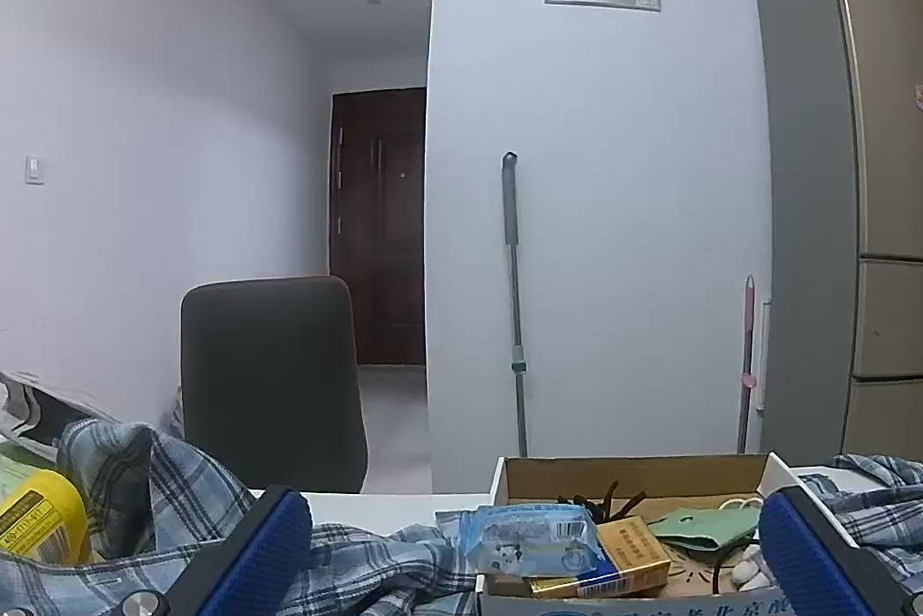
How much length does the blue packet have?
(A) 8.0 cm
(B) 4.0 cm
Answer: A
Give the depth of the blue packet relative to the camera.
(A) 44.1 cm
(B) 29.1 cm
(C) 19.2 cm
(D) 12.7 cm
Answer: B
